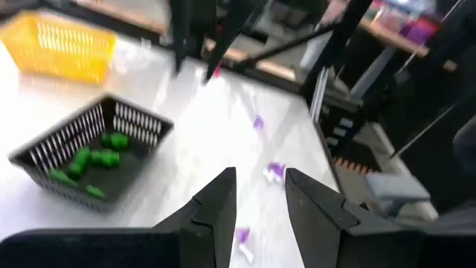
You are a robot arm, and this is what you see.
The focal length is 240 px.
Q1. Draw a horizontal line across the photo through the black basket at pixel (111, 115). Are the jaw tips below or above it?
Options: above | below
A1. below

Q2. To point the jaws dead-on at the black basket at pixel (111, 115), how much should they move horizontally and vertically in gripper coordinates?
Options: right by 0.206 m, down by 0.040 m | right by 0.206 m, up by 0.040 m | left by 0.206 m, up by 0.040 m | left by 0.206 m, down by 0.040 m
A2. left by 0.206 m, down by 0.040 m

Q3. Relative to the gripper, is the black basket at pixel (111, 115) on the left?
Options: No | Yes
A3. Yes

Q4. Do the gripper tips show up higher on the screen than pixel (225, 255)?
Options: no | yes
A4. yes

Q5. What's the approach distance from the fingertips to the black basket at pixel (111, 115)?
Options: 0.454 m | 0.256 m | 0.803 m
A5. 0.256 m

